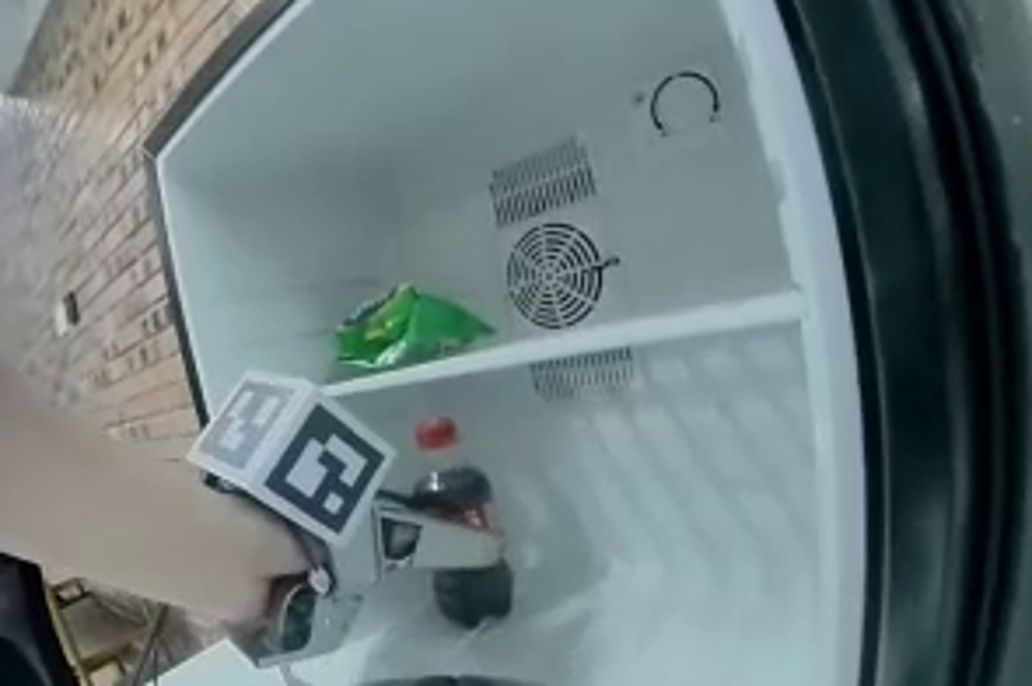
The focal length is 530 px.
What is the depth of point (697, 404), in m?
0.355
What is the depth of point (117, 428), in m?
1.369
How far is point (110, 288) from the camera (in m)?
1.188
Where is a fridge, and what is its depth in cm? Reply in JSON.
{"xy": [827, 92], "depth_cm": 9.9}
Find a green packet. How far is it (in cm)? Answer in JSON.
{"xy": [400, 330], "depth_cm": 38.0}
